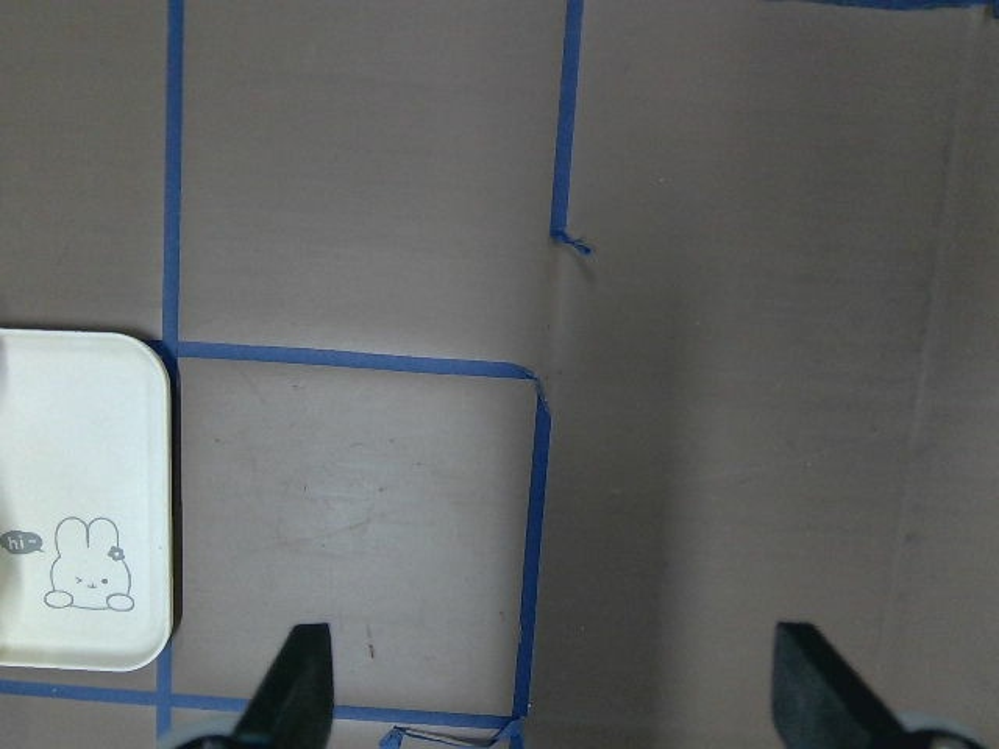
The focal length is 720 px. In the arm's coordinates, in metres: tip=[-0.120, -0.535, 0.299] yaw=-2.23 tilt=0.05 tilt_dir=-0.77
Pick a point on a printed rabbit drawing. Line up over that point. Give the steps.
Printed rabbit drawing: pixel (91, 578)
Going straight down, the gripper lands at: (524, 434)
Error right in the image ~ -0.288 m
Error up in the image ~ -0.092 m
Image right, in the arm's axes = (cos(yaw), sin(yaw)) = (cos(-2.23), sin(-2.23)) = (-0.612, -0.790)
Image up, in the arm's axes = (-sin(yaw), cos(yaw)) = (0.790, -0.612)
Move = error right * image right + error up * image up = -0.288 * (-0.612, -0.790) + (-0.092) * (0.790, -0.612) = (0.104, 0.284) m
New position = tip + move = (-0.120, -0.535) + (0.104, 0.284) = (-0.016, -0.251) m
Length of the move = sqrt(0.104**2 + 0.284**2) = 0.302 m
Already lined up (within 0.02 m)? 0.302 >= 0.02, so no
